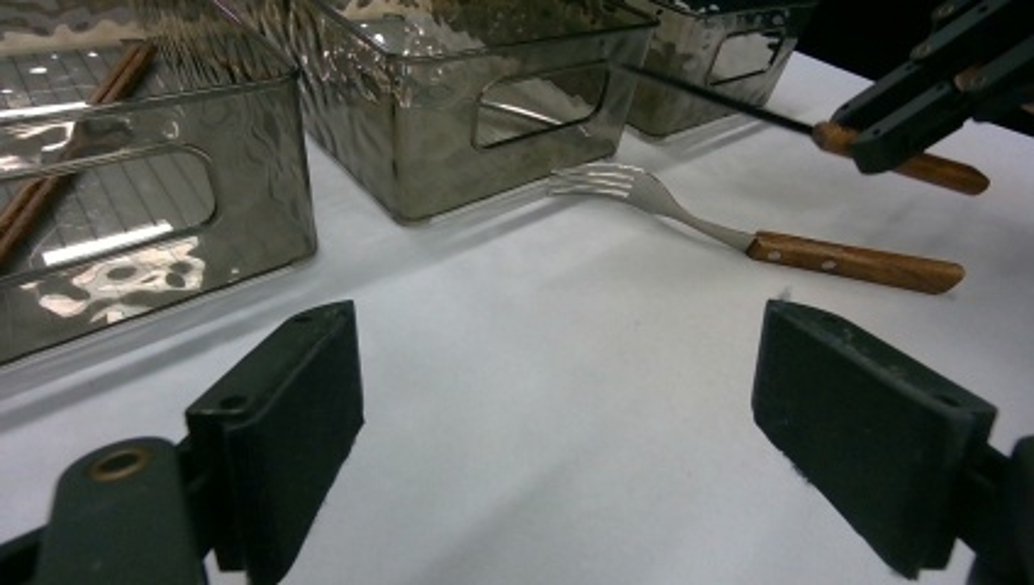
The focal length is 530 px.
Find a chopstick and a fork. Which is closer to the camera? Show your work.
Chopstick: pixel (37, 193), depth ~ 21.4 cm
Fork: pixel (606, 179), depth ~ 29.7 cm
Comparison: 21.4 < 29.7
Answer: chopstick
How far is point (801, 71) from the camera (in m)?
0.487
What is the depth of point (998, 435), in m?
0.198
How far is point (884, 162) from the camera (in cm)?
23.1
